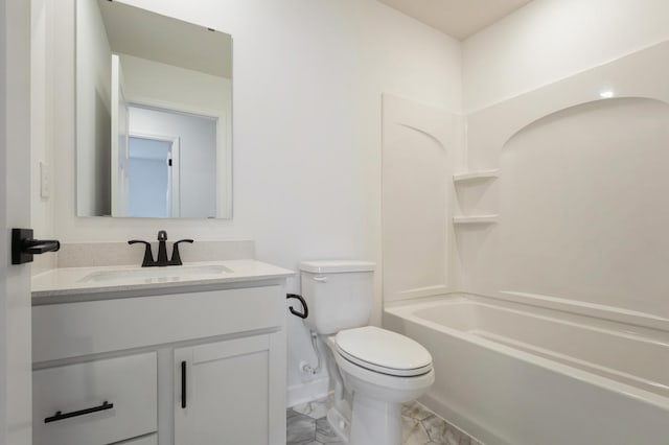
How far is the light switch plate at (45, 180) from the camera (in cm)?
119.9
